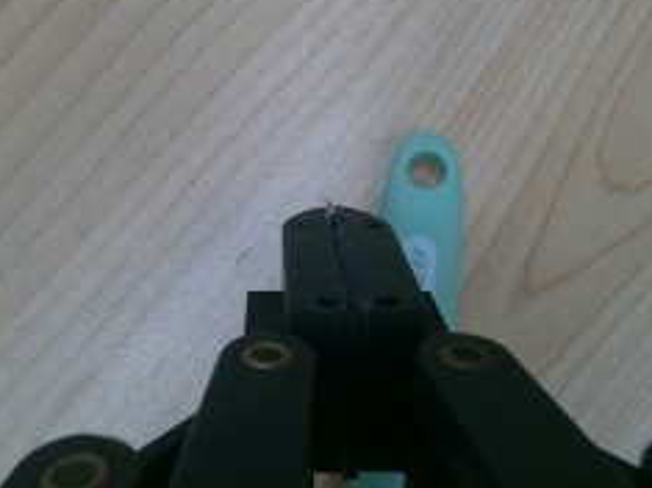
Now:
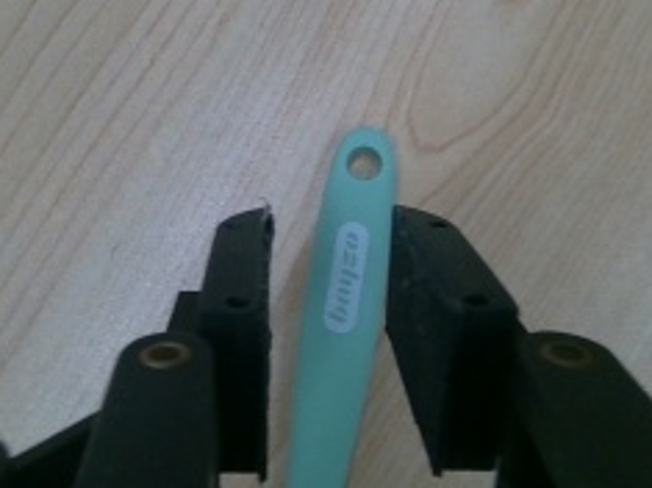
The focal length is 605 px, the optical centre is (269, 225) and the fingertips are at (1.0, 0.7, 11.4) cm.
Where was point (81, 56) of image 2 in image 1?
[233, 38]
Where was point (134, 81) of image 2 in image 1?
[290, 70]
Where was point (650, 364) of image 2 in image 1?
out of view
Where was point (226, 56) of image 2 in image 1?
[396, 58]
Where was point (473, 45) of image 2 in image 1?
out of view
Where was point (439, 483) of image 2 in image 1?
out of view
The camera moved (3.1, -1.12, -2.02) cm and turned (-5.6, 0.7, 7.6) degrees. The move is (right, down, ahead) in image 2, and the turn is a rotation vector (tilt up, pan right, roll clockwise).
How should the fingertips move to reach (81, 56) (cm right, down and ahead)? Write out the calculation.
Match in image 1: (233, 38)
Lens distortion: small
Without the rotation = (233, 38) rotated by (5.6, -0.7, -7.6) degrees = (195, -22)
Disparity in x = 195 - 81 = 114 px
Pixels from centre = 195 - 269 = -74 px
Depth = (focal length * move right - pixels from centre * move ahead) / disparity = (605 * 3.1 - (-74) * (-2.02)) / 114 = (1875.5 - 149.48) / 114 = 1726.02 / 114 = 15.1 cm
Right of the camera = (x - centre x) * depth / focal length = (81 - 269) * 15.1 / 605 = -4.7 cm
Down from the camera = (y - centre y) * depth / focal length = (56 - 225) * 15.1 / 605 = -4.2 cm
From the fingertips = (right, down, depth) - fingertips = (-4.7, -4.2, 15.1) - (1.0, 0.7, 11.4) = (-5.7, -4.9, 3.7) cm
Would the fingertips close on that exact spot? no
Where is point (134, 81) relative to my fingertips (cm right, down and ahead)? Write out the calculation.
Match in image 1: (290, 70)
Lens distortion: small
Without the rotation = (290, 70) rotated by (5.6, -0.7, -7.6) degrees = (258, 4)
Disparity in x = 258 - 134 = 124 px
Pixels from centre = 258 - 269 = -11 px
Depth = (focal length * move right - pixels from centre * move ahead) / disparity = (605 * 3.1 - (-11) * (-2.02)) / 124 = (1875.5 - 22.22) / 124 = 1853.28 / 124 = 14.9 cm
Right of the camera = (x - centre x) * depth / focal length = (134 - 269) * 14.9 / 605 = -3.3 cm
Down from the camera = (y - centre y) * depth / focal length = (81 - 225) * 14.9 / 605 = -3.5 cm
From the fingertips = (right, down, depth) - fingertips = (-3.3, -3.5, 14.9) - (1.0, 0.7, 11.4) = (-4.3, -4.2, 3.5) cm
Would the fingertips close on that exact spot? no
